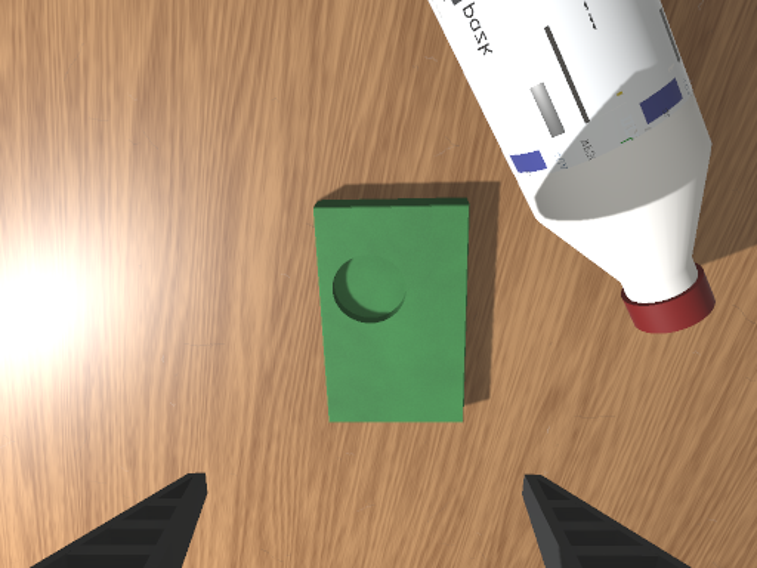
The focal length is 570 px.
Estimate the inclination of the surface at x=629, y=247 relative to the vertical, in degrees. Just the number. 56
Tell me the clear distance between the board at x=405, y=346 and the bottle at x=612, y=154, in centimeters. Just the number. 2
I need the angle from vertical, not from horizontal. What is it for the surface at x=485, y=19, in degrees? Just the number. 48
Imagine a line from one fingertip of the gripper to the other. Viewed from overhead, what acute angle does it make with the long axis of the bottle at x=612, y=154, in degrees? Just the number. 59
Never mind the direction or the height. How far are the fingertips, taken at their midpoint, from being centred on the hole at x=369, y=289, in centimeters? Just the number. 1
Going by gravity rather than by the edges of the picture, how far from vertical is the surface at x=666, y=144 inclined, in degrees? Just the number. 70
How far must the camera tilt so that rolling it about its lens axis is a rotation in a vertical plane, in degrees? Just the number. 68
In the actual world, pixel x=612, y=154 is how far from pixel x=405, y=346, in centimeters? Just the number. 12
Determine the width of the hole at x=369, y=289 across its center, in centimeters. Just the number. 3
